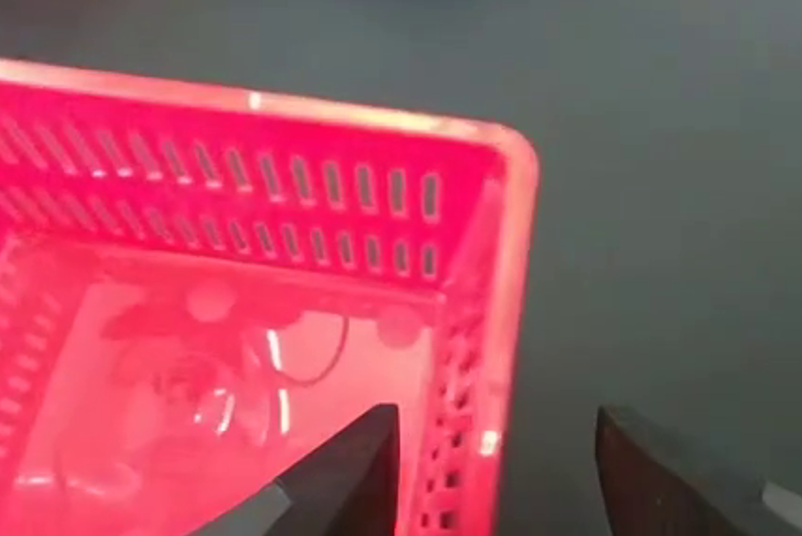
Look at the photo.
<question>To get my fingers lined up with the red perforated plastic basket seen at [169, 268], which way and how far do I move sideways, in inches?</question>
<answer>Best guess: 3.3 inches left.</answer>
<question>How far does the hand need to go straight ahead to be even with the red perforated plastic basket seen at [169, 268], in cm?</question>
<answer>Around 6.2 centimeters forward.</answer>
